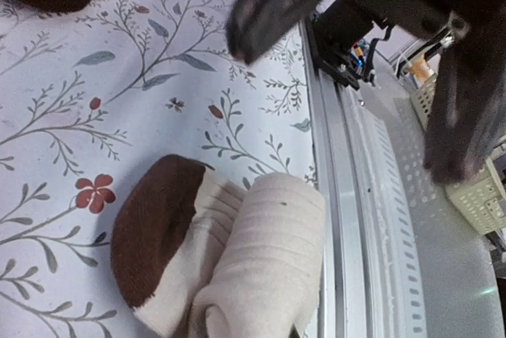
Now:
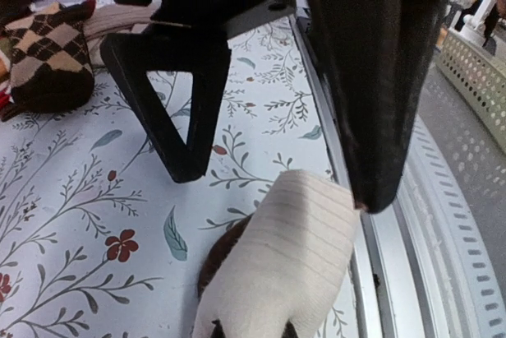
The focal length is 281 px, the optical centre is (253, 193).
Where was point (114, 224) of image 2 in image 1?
[89, 164]
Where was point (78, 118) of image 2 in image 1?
[67, 23]
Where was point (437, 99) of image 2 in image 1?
[406, 130]
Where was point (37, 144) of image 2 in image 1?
[11, 39]
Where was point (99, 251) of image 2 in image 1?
[67, 193]
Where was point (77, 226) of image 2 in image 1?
[43, 155]
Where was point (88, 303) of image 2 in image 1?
[45, 258]
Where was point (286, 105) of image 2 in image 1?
[283, 88]
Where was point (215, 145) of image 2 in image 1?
[212, 105]
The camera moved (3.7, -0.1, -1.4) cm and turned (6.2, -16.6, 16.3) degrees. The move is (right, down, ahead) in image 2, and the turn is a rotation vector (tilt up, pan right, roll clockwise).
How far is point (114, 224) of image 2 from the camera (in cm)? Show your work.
Match in image 1: (89, 164)
Lens distortion: too large to triangulate
Depth by eye ≈ 13.4 cm
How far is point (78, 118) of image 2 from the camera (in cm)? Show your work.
Match in image 1: (67, 23)
Lens distortion: too large to triangulate
Depth by eye ≈ 17.9 cm
